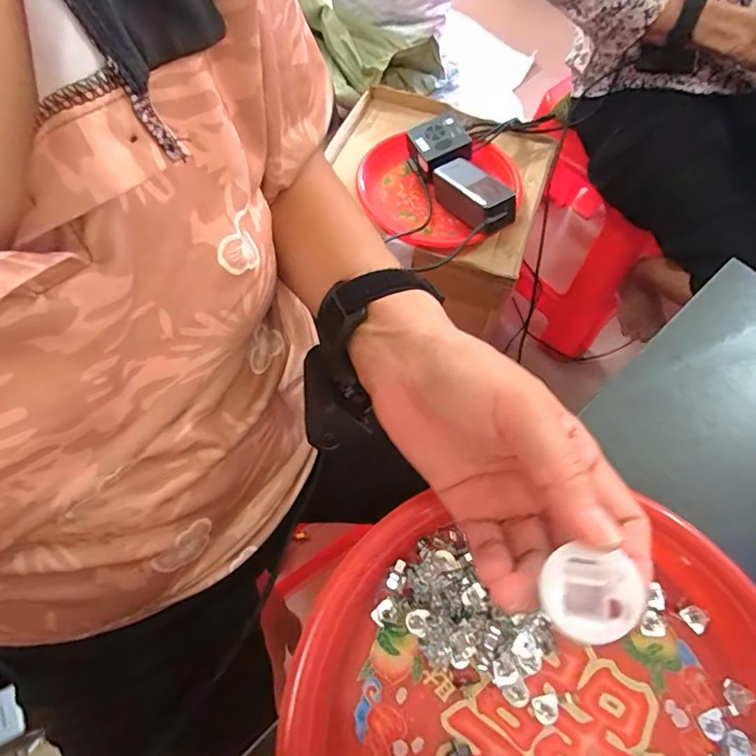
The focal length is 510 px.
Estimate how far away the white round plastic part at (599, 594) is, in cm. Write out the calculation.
Edge pixels: (538, 594), (647, 594)
Physical size ≈ 3.8 cm
Size in the image = 647 − 538 = 109 px
Distance = focal length × physical size / size in the image = 510 × 3.8 / 109 = 17.8 cm
